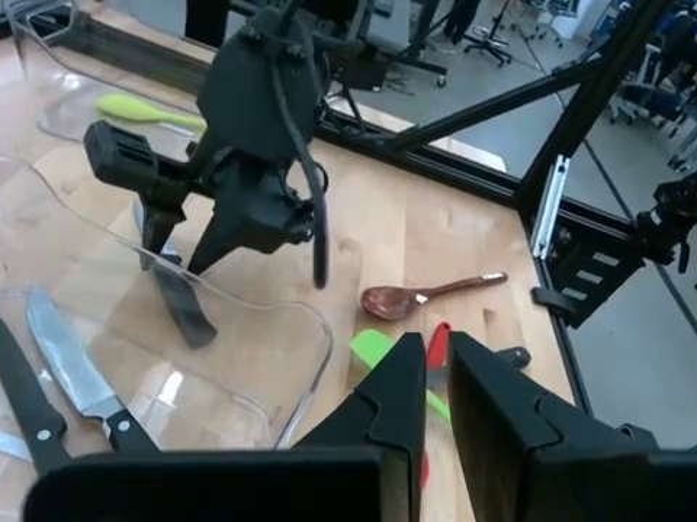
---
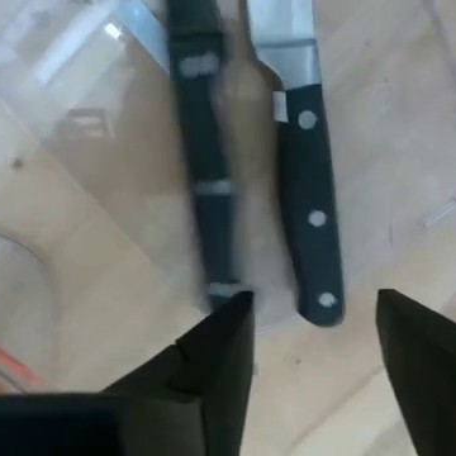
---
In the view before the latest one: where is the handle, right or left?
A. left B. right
A. left

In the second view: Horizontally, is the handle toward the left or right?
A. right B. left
A. right

